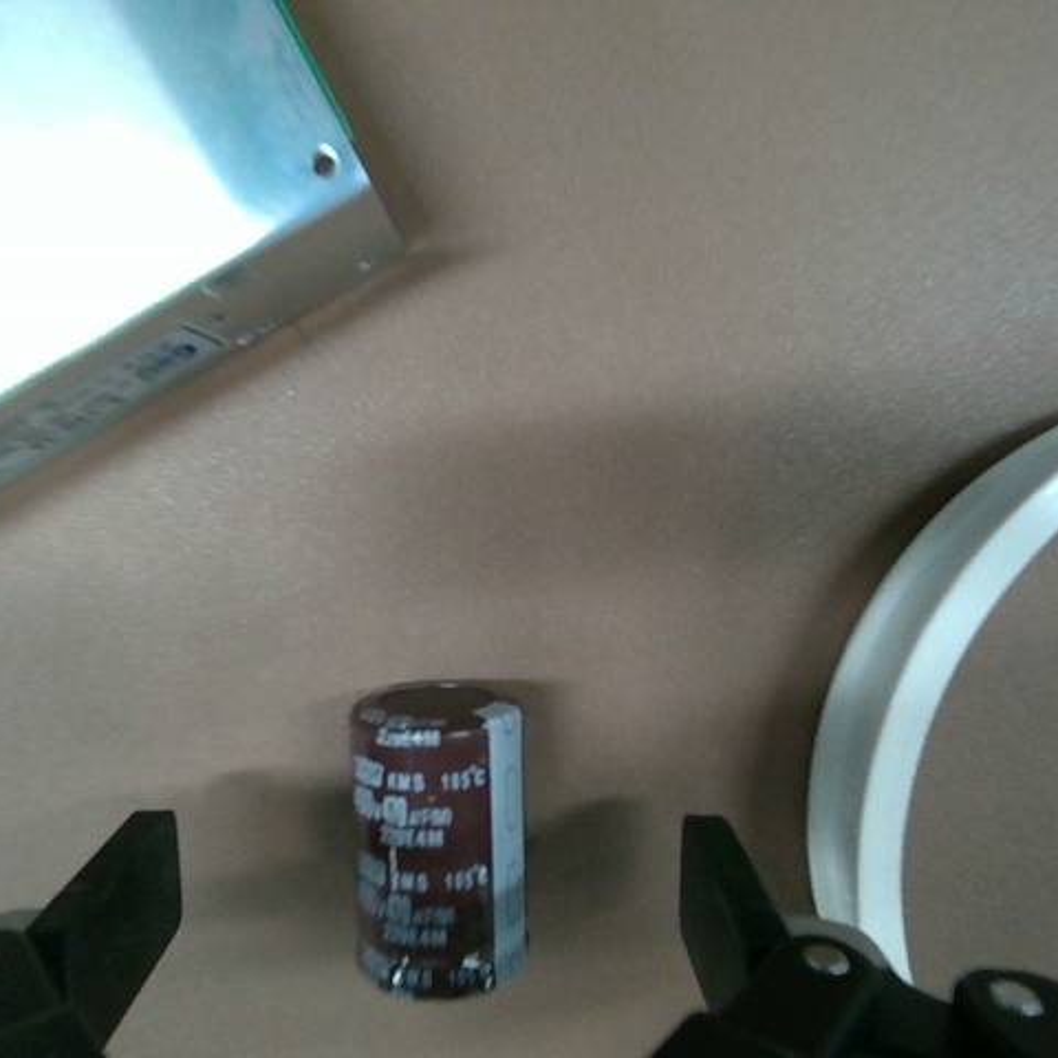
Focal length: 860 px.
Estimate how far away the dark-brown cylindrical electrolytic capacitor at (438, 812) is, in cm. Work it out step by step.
True size ≈ 5.1 cm
Edges: (434, 683), (444, 998)
Apparent size = sqrt((444 - 434)^2 + (998 - 683)^2) = 315 px
Distance from the camera = focal length * true size / apparent size = 860 * 5.1 / 315 = 13.9 cm
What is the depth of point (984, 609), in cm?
13.3
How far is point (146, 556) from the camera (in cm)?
16.2
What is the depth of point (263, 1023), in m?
0.168
